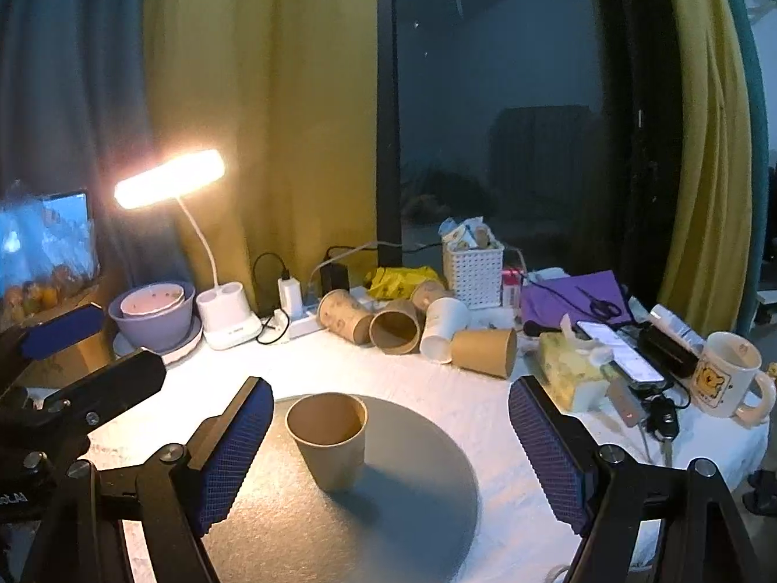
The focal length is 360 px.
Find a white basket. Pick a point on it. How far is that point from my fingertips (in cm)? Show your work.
Where the fingertips would meet: at (393, 380), depth ≈ 12.9 cm
White basket: at (474, 272), depth ≈ 62.1 cm
Forward = object depth - fingertip depth = 62.1 - 12.9 = 49.2 cm
Right of the fingertips ≈ 14.9 cm
Down from the fingertips ≈ -5.2 cm
Distance = √(forward² + right² + down²) = √(49.2² + 14.9² + (-5.2)²) = 51.7 cm
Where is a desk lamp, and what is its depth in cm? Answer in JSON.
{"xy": [228, 322], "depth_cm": 57.7}
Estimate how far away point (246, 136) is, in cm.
51.6
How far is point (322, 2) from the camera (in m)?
0.421
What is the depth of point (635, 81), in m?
0.759
